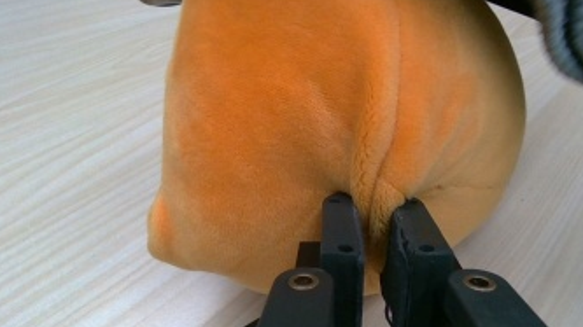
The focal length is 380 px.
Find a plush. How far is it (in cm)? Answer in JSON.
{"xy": [316, 109], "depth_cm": 11.2}
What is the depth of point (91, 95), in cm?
24.9
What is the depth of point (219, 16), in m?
0.094
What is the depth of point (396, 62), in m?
0.106
